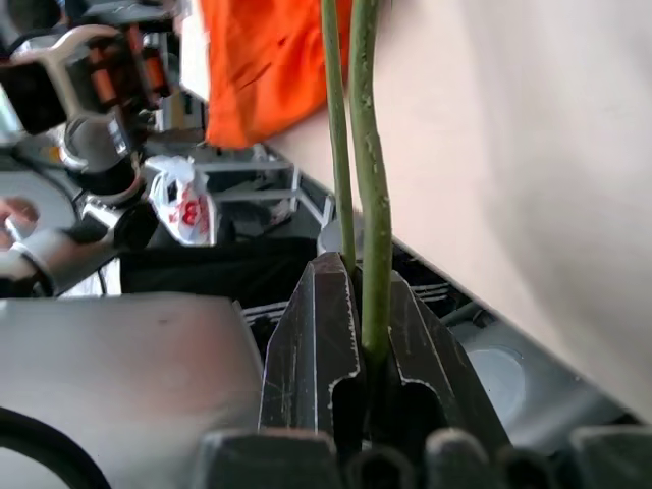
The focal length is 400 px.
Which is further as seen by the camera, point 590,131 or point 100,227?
point 100,227

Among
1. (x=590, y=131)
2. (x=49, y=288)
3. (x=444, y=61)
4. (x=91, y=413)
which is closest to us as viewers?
(x=590, y=131)

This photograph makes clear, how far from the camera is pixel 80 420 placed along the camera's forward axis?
0.771 feet

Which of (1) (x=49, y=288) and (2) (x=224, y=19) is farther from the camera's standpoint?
(1) (x=49, y=288)

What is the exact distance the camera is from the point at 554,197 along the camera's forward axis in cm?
12.4

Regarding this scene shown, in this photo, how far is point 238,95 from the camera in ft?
0.941

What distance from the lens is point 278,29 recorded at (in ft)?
0.842

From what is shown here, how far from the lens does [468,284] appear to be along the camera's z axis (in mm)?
159

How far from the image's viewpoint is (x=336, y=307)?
0.226 ft

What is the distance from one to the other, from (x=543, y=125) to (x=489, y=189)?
0.029 meters

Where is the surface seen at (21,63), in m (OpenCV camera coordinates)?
(-0.169, -0.101, 0.224)

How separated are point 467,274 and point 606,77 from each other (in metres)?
0.080

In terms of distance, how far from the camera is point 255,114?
0.285m

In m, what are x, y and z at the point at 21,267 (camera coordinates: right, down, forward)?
(-0.274, 0.023, 0.364)

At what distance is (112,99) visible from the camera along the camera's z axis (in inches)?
9.84

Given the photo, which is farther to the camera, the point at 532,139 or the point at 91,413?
the point at 91,413

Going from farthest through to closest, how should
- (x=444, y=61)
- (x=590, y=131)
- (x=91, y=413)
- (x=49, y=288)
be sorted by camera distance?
(x=49, y=288)
(x=91, y=413)
(x=444, y=61)
(x=590, y=131)

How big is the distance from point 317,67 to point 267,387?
20.8cm

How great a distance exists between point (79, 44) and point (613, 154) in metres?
0.280

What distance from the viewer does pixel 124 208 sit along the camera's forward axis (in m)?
0.408

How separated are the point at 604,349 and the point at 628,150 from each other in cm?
5.7

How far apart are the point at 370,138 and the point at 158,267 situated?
0.901 m

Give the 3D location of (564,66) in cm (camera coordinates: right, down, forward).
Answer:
(7.1, -5.1, 11.5)
